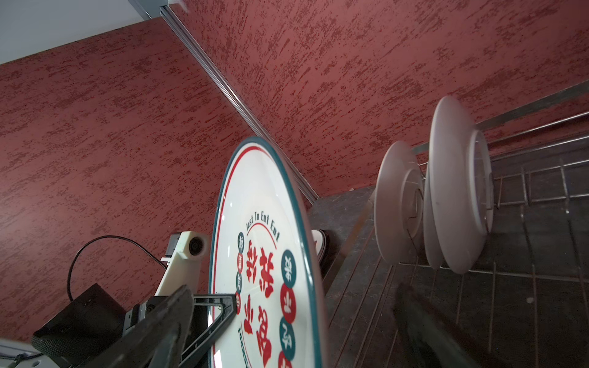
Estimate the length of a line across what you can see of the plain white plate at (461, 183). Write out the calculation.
Real size: about 17.9 cm
Edges: (452, 97), (469, 268)
Size in pixels = sqrt((469 - 452)^2 + (268 - 97)^2) = 172 px
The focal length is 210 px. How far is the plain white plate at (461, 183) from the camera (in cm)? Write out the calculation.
Depth = focal length * real size / size in pixels = 210 * 17.9 / 172 = 21.9 cm
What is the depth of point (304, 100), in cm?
65.5
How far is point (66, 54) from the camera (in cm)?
64.1
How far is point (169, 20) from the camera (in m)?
0.800
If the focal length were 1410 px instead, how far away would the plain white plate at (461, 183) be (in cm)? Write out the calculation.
Depth = focal length * real size / size in pixels = 1410 * 17.9 / 172 = 146.7 cm
